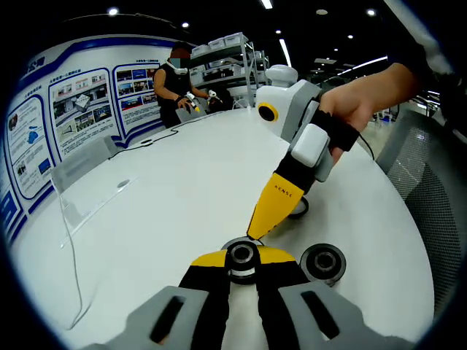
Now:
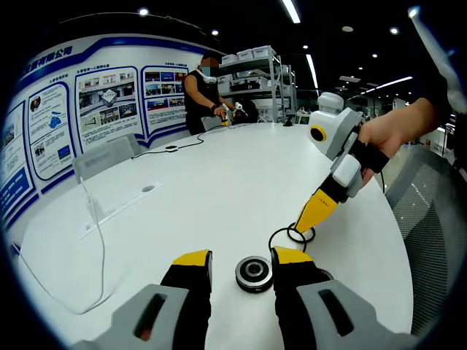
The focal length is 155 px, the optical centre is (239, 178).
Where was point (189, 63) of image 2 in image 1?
[160, 58]
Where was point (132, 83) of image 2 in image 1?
[104, 85]
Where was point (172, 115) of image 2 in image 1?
[147, 112]
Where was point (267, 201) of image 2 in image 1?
[248, 178]
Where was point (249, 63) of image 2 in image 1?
[221, 52]
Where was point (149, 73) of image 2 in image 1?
[120, 72]
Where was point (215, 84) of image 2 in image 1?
[187, 75]
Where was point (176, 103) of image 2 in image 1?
[150, 99]
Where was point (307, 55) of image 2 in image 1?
[281, 40]
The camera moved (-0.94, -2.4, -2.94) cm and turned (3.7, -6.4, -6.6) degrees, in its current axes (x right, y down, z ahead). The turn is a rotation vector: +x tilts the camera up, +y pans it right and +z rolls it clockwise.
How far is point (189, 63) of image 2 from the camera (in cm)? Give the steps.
Same point in image 1: (160, 58)
Lens distortion: too large to triangulate
Depth by eye ≈ 213.5 cm
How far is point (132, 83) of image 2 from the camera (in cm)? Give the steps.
Same point in image 1: (104, 85)
Lens distortion: too large to triangulate
Depth by eye ≈ 142.2 cm
